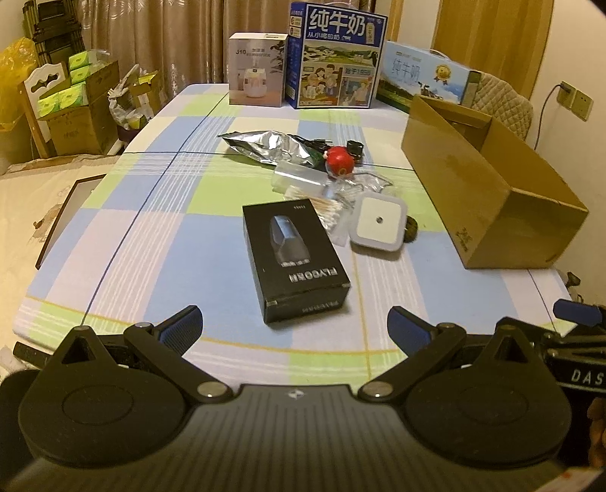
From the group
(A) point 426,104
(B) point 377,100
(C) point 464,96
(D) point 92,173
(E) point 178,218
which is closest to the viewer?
(E) point 178,218

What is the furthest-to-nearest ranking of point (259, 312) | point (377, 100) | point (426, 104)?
point (377, 100)
point (426, 104)
point (259, 312)

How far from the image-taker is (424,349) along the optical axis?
7.6 cm

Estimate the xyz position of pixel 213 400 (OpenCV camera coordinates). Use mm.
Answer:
(-19, 38, 56)

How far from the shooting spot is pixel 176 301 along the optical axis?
264 mm

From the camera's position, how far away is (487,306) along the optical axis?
28.4 cm

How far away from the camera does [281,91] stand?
0.62m

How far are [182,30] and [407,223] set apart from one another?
1.67 meters

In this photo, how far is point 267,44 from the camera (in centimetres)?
52.9

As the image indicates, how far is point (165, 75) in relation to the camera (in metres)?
1.39

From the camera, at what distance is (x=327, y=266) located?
0.26 metres

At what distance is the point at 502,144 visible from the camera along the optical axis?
45.4 cm

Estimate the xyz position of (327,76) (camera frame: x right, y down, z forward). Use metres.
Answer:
(0.077, -0.398, 0.605)

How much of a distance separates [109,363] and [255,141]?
1.416 ft

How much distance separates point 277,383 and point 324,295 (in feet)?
0.29

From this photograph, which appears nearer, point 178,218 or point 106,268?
point 106,268

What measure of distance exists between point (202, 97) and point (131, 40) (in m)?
1.21

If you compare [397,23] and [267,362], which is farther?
[397,23]

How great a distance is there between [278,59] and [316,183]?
37.9 cm

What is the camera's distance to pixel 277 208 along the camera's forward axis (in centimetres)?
30.7

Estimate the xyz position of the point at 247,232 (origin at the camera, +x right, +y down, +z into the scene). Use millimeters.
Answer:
(-48, -7, 279)

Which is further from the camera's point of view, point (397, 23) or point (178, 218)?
point (397, 23)

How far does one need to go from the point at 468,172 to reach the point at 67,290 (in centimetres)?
51.8
